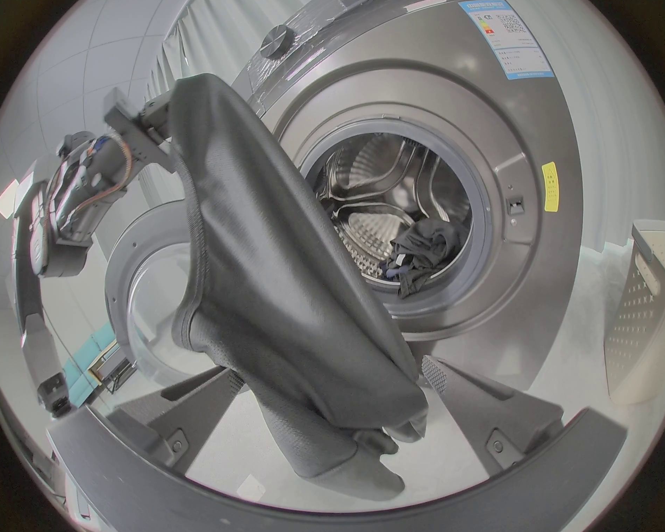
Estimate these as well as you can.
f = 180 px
From the lens, the spot at <362, 205> is about 57 cm away.
The spot at <462, 232> is at a depth of 29 cm.
From the camera's viewpoint, the farther of the spot at <317, 123> and the spot at <380, 191> is the spot at <380, 191>.
The front-to-back separation from the spot at <475, 355> back to the spot at <331, 181> is 31 cm.
From the viewpoint of this photo, the spot at <482, 251> is 20 cm away.
